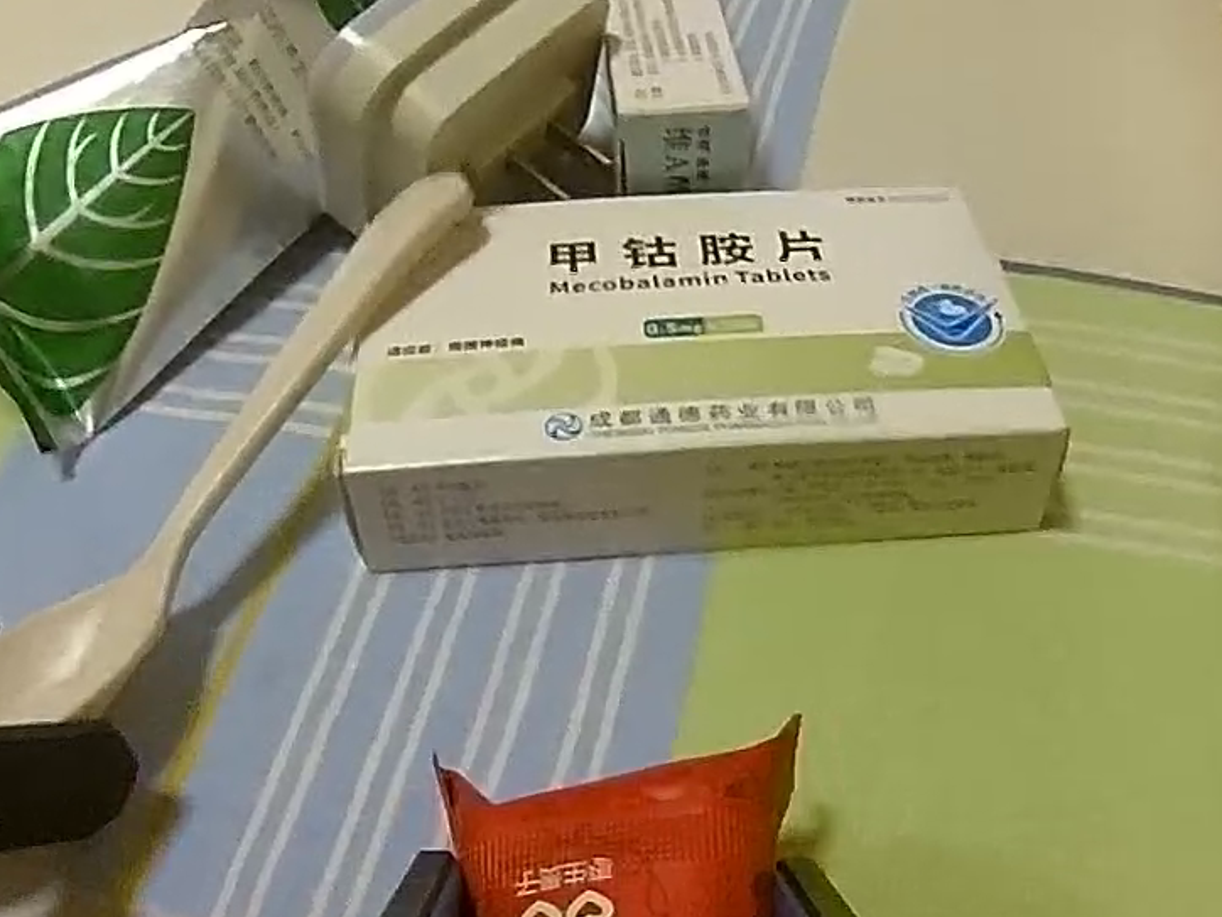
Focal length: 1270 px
Lengthwise, the slim box seen at (x=706, y=372) comes in at around 11.8 cm.
The estimated distance from the slim box seen at (x=706, y=372) to the red candy packet seen at (x=640, y=875) is 10.1 cm.
Of the white spoon and the red candy packet, the lower depth value goes to the red candy packet.
